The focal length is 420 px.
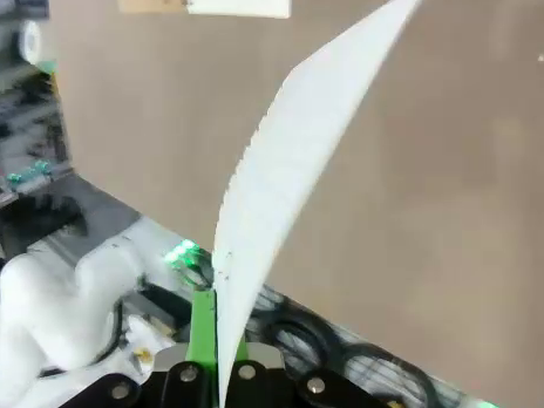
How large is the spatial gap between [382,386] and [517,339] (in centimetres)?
42.1

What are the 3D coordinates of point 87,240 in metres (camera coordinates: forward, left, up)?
(3.025, 1.399, -0.273)

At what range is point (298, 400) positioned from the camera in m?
0.098

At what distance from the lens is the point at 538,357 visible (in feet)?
1.234

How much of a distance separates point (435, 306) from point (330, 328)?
370 millimetres

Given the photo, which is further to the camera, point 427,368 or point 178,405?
point 427,368

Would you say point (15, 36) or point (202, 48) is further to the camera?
point (15, 36)

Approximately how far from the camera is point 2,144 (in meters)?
2.144

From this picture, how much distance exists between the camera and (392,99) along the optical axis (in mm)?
370

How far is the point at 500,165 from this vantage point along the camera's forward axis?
0.333 m

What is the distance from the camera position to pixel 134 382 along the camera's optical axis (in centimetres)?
9.6

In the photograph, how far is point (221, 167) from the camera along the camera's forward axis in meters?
0.552

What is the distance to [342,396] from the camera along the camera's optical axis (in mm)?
96

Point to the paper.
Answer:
[291,153]

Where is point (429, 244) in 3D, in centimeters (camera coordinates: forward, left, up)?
(41.2, -16.0, -4.0)

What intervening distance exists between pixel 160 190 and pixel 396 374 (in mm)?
526

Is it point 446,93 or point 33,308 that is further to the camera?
point 33,308

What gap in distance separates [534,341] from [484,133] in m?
0.229
